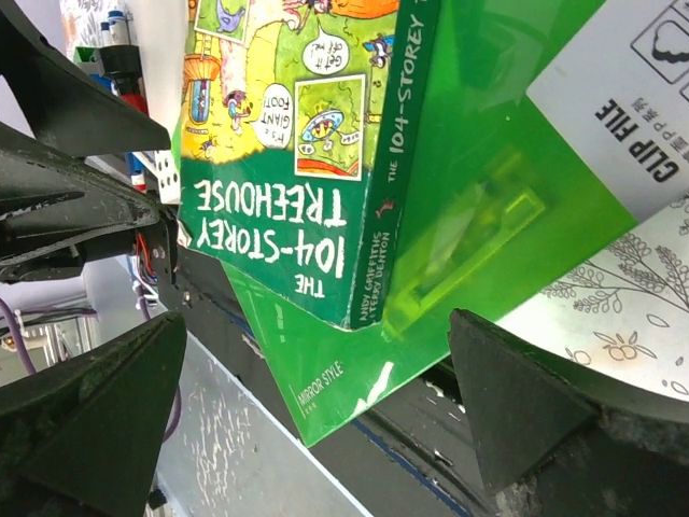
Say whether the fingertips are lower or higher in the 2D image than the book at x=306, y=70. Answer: lower
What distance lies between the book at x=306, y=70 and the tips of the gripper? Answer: 103 millimeters
